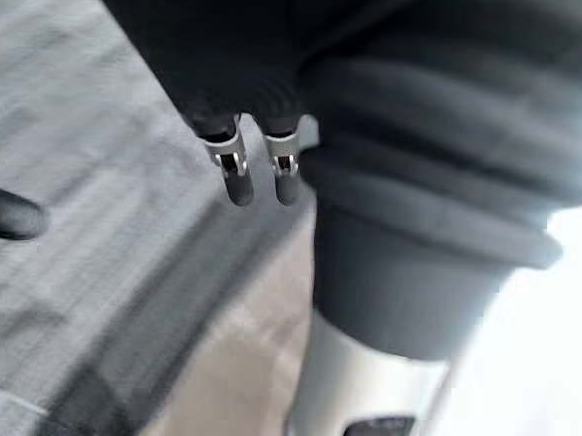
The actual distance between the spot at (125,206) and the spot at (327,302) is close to twenty-four inches.
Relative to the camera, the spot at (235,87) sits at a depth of three inches.
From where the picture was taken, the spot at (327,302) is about three inches away.
